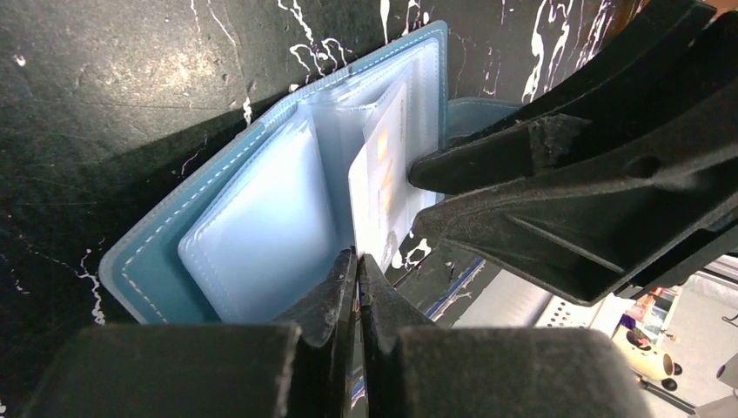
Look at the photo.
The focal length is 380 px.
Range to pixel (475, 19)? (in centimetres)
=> 18
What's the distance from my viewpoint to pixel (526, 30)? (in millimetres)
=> 228
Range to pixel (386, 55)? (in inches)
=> 6
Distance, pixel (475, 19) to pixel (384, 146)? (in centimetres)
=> 9
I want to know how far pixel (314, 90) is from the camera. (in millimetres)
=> 125
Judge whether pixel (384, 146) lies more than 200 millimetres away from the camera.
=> No.
